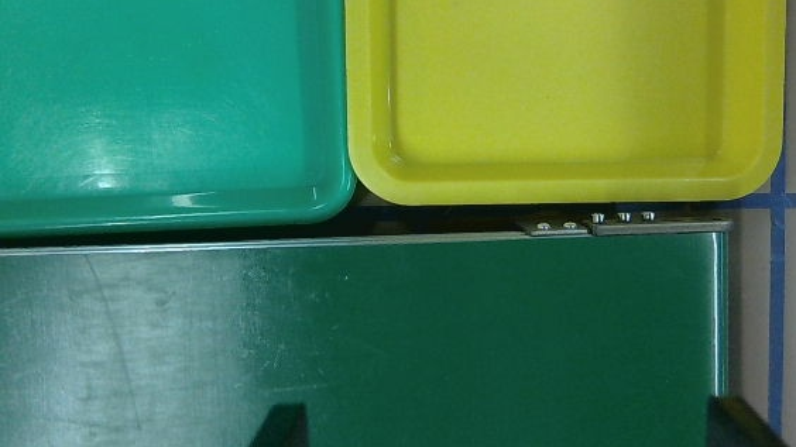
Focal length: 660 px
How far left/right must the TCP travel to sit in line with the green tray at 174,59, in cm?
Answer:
18.5 centimeters left, approximately.
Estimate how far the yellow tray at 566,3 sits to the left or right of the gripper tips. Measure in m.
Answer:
Should be 0.058 meters right.
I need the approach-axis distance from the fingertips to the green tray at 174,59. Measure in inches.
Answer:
Estimated 10.1 inches.
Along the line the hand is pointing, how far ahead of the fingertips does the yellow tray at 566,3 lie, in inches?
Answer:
That'd be 10.8 inches.
